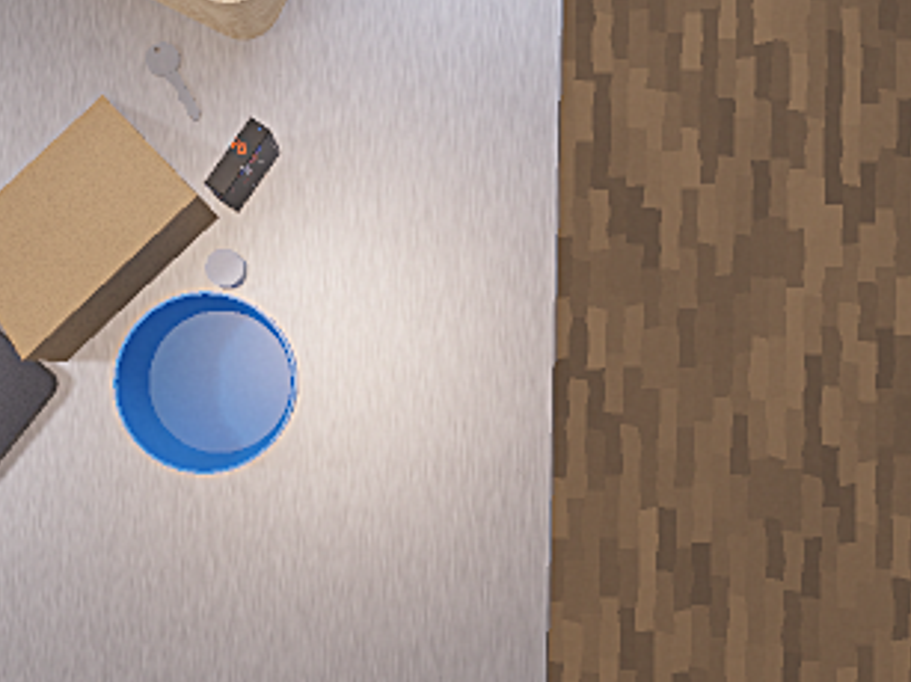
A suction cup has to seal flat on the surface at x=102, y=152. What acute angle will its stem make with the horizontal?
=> 55°
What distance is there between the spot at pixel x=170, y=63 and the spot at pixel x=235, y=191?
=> 9.9 cm
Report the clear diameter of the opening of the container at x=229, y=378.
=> 9.2 cm
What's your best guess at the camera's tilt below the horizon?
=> 85°
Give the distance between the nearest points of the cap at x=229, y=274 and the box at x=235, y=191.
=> 2.3 cm
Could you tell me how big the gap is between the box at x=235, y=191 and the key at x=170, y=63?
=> 3.8 cm
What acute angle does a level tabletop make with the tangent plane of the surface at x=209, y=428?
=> 0°
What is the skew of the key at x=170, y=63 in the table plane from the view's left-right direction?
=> 51°
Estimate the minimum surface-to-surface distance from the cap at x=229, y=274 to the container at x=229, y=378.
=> 0.7 cm
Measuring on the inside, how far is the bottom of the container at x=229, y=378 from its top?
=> 5.0 cm
